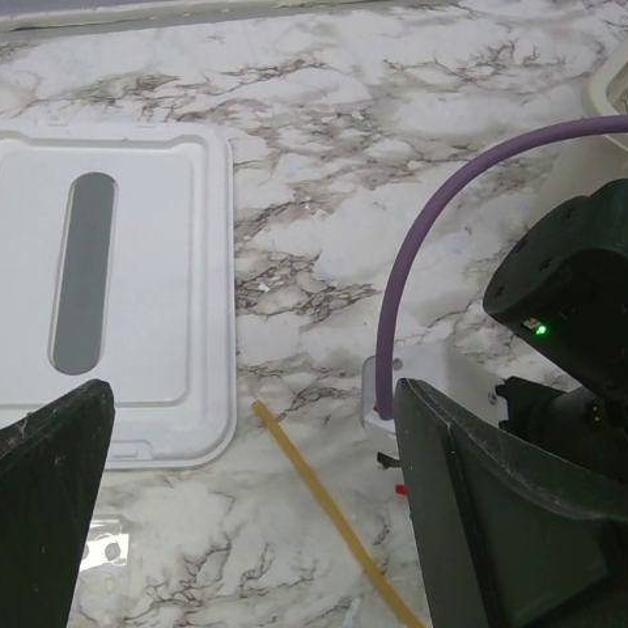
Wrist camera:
distance, fingertips to the white lid at [84, 281]: 29.7 centimeters
